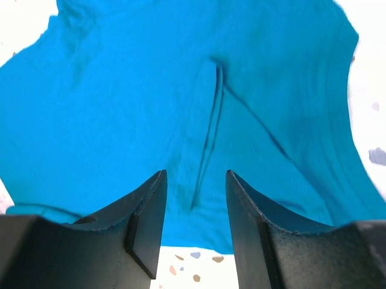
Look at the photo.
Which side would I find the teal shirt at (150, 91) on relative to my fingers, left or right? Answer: Left
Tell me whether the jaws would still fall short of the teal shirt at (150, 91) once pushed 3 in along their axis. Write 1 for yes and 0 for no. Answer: 1
